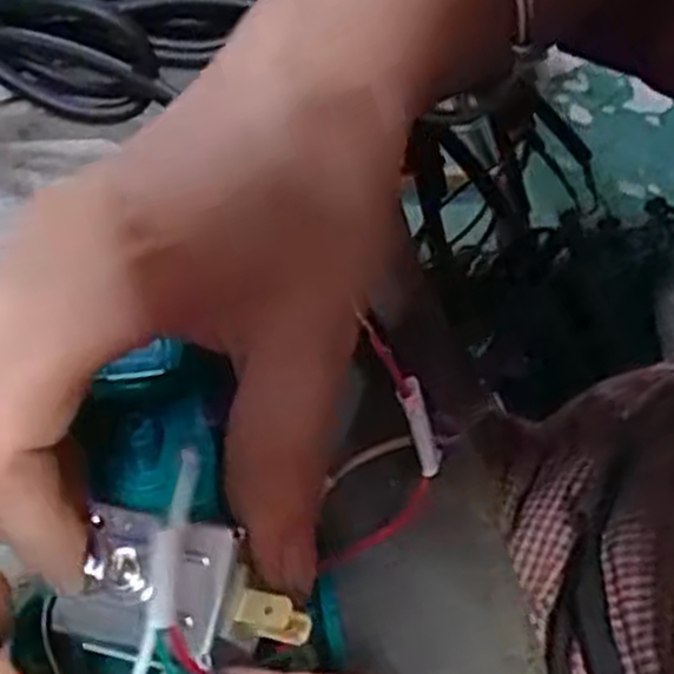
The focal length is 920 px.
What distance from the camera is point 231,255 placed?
174 millimetres

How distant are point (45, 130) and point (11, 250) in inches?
6.82

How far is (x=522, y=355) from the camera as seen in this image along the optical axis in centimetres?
152.2

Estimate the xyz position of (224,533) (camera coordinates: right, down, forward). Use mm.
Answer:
(-22, 39, 179)

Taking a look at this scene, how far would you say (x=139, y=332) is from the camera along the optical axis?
16.5 cm

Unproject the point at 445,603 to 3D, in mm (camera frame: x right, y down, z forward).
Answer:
(26, 66, 232)

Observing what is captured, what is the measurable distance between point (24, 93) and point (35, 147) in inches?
0.92

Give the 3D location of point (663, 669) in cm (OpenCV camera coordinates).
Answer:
(9.9, 10.3, 30.2)

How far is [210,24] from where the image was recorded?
0.359 meters

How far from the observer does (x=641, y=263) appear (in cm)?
151.5

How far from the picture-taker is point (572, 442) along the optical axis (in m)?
0.423

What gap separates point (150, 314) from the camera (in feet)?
0.543

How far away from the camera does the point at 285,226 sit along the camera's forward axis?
18.2 centimetres

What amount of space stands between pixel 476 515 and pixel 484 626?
0.097 ft

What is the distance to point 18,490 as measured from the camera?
155 millimetres

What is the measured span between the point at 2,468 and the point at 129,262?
0.139 ft
